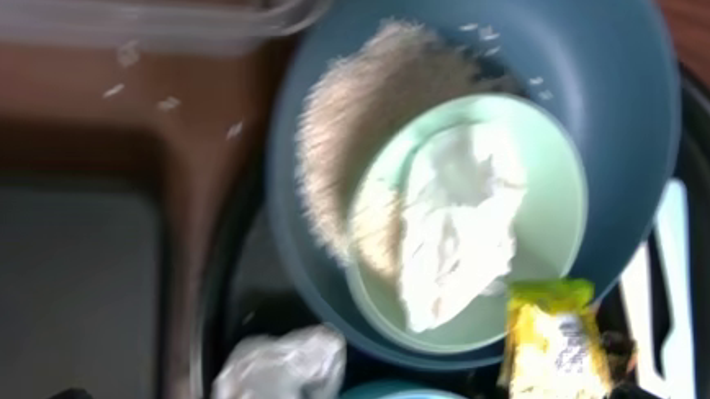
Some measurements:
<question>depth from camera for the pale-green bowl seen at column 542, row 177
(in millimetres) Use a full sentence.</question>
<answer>The distance from the camera to the pale-green bowl seen at column 542, row 177 is 259 mm.</answer>
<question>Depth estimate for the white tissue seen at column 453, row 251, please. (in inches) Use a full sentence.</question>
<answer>The range from the camera to the white tissue seen at column 453, row 251 is 9.6 in.</answer>
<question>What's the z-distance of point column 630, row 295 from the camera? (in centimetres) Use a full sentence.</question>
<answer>From the lens, point column 630, row 295 is about 31.7 cm away.</answer>
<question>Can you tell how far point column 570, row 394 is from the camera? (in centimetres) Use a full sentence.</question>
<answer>Point column 570, row 394 is at a depth of 23.5 cm.</answer>
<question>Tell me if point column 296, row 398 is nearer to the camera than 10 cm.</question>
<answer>nope</answer>
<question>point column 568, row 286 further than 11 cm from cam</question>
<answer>yep</answer>
